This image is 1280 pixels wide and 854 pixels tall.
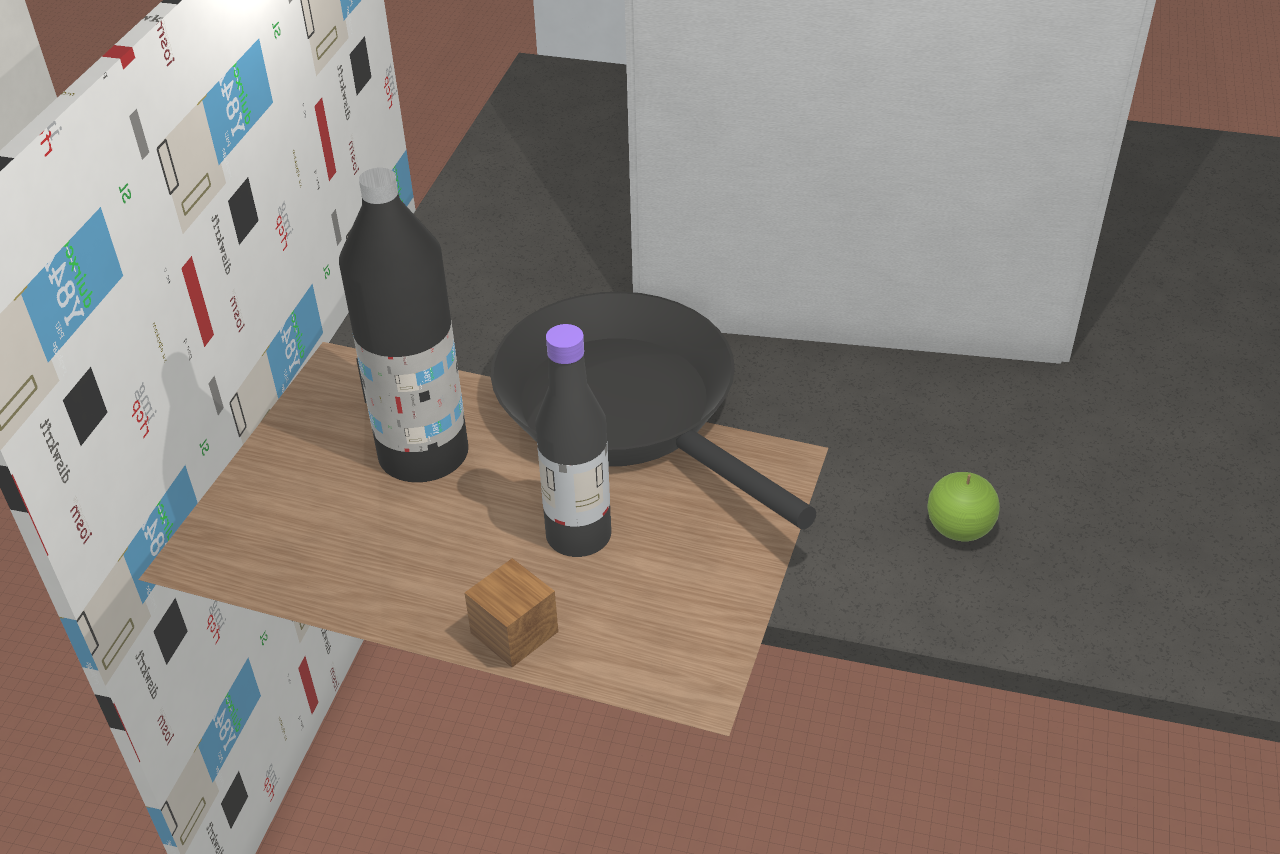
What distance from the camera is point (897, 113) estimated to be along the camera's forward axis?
4.294 ft

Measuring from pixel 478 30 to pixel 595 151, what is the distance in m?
2.173

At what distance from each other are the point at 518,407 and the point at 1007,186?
51.4 centimetres

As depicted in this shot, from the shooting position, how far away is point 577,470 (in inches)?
47.75

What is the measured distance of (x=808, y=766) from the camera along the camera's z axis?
2.107 meters

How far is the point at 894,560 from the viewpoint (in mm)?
1276

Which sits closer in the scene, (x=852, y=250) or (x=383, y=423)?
(x=383, y=423)

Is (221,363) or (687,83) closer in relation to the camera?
(687,83)

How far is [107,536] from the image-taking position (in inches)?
59.88

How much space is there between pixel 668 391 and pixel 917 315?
10.46 inches

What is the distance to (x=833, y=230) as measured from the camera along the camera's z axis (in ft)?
4.613

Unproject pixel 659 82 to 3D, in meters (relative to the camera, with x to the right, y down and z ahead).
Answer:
(0.018, -0.319, 1.328)

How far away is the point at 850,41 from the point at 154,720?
3.609 feet

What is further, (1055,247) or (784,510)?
(1055,247)

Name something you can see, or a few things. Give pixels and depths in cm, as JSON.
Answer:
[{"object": "bottle", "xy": [572, 451], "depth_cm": 119.7}, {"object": "block", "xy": [512, 612], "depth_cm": 117.2}]

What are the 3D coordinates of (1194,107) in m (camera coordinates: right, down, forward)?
(1.332, -0.768, 3.446)

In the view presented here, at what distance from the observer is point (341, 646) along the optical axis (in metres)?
2.210

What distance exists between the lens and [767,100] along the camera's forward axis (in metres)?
1.322
